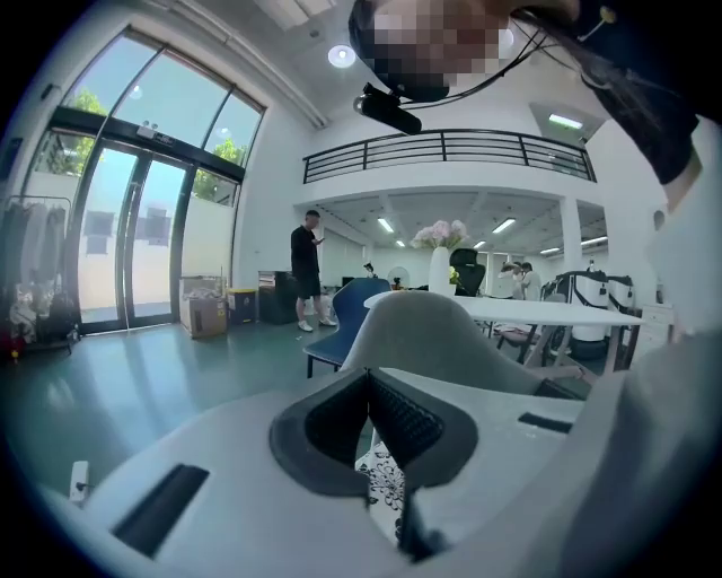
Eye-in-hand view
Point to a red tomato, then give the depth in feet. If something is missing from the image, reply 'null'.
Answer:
null
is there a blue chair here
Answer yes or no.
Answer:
yes
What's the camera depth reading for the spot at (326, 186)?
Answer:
about 10.0 feet
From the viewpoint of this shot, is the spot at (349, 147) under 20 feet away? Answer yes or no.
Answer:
yes
